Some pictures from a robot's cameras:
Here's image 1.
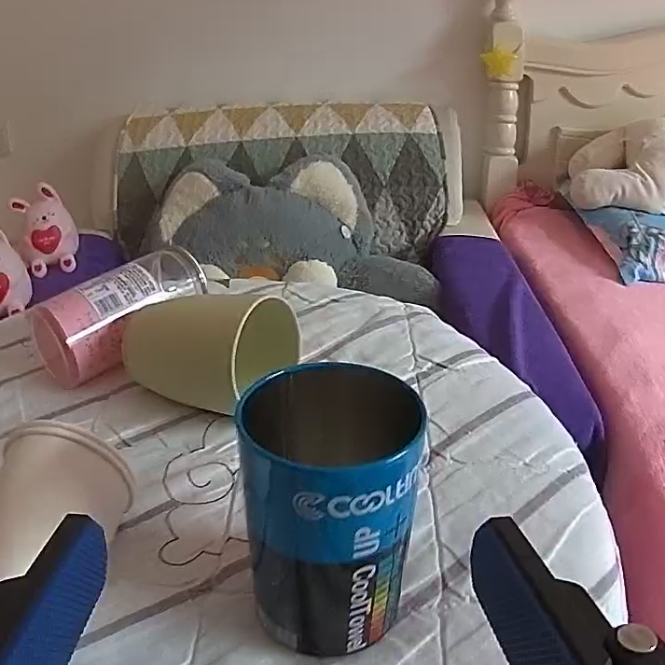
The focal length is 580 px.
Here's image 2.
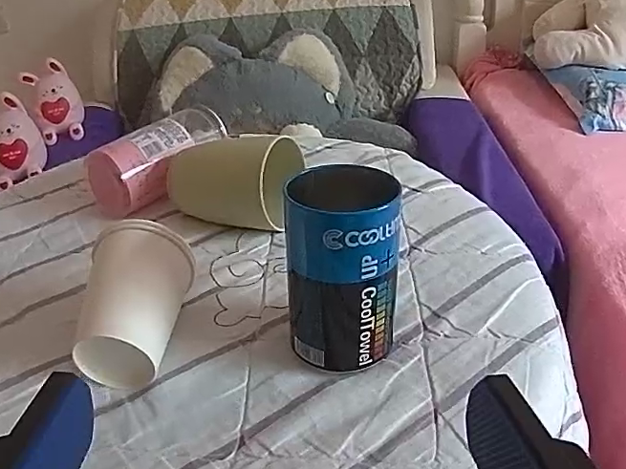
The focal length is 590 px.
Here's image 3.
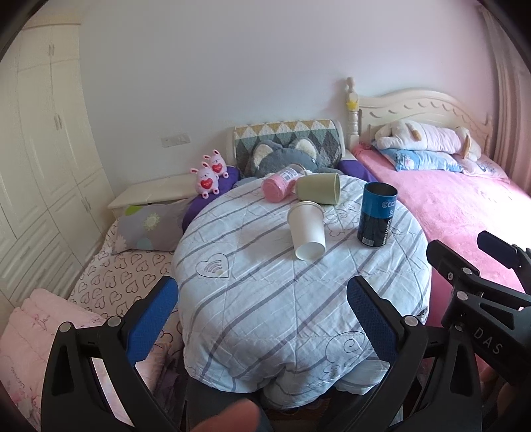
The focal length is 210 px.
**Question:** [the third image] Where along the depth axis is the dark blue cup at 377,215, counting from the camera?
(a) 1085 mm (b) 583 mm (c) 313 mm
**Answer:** c

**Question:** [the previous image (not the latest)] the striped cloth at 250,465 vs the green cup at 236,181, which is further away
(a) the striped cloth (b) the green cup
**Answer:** b

